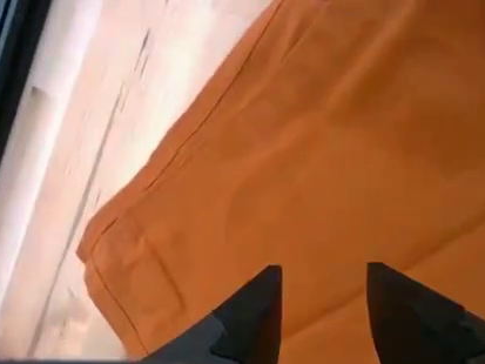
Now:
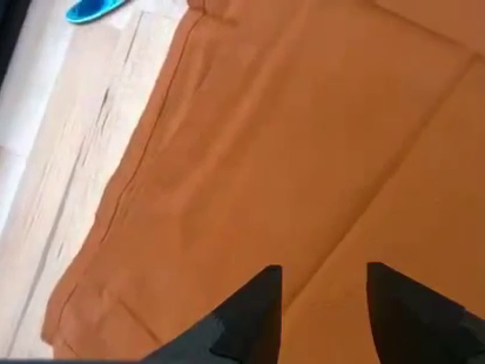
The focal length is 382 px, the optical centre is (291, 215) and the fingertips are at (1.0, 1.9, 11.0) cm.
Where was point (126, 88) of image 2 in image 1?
[169, 30]
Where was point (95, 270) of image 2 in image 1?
[137, 213]
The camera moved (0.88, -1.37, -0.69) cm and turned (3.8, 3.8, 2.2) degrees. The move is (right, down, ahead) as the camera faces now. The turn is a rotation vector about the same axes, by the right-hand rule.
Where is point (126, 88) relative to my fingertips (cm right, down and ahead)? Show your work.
Same point in image 1: (169, 30)
Lens distortion: small
With the camera's turn undone = (169, 30) rotated by (-3.8, -3.8, -2.2) degrees = (138, 62)
Disparity in y = 62 - 88 = -26 px
Pixels from centre = 62 - 215 = -153 px
Depth = (focal length × move down - pixels from centre × move ahead) / disparity = (382 × (-1.37) - (-153) × (-0.69)) / (-26) = (-523.34 - 105.57) / (-26) = -628.91 / (-26) = 24.2 cm
Right of the camera ≈ -10.6 cm
Down from the camera ≈ -8.1 cm
From the fingertips = (right, down, depth) - fingertips = (-10.6, -8.1, 24.2) - (1.0, 1.9, 11.0) = (-11.6, -10.0, 13.2) cm
Between the fingers? no
